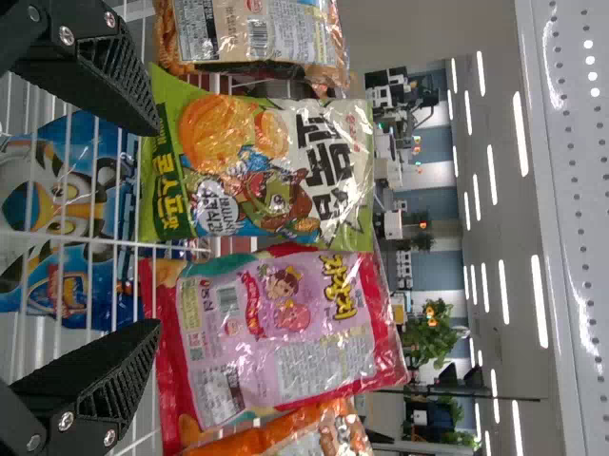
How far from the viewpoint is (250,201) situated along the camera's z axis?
344 millimetres

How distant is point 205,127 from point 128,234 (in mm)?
166

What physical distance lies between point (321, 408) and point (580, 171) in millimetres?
339

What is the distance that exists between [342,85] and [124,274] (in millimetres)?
314

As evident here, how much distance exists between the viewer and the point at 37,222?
39.7 centimetres

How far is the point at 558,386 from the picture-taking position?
333mm

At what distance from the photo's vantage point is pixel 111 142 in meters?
0.417

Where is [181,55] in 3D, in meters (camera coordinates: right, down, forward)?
(-0.118, -0.159, 0.347)

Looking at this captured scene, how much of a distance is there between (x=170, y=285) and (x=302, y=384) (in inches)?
6.14

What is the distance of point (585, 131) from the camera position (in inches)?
13.72

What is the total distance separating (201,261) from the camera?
14.47 inches

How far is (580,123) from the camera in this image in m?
0.350

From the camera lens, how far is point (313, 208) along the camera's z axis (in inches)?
14.33

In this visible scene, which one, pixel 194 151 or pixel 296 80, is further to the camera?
pixel 296 80

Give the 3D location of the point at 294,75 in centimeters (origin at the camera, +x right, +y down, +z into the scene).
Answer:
(-1.6, -16.5, 41.0)

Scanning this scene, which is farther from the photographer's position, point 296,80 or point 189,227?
point 296,80

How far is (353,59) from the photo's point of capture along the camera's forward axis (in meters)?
2.195

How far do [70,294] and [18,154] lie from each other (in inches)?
6.72

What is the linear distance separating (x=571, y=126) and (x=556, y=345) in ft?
0.672

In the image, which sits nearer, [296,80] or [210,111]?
[210,111]

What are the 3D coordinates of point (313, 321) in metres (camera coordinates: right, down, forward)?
(0.005, 0.093, 0.361)
